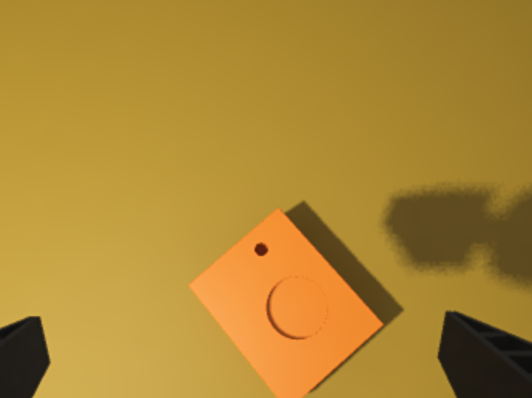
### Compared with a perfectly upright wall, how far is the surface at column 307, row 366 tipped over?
90°

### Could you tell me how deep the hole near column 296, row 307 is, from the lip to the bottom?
4 mm

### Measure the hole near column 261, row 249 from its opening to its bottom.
11 mm

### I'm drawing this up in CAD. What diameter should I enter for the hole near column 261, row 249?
9 mm

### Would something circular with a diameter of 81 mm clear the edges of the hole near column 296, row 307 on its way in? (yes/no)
no

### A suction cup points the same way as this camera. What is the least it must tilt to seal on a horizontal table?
15°

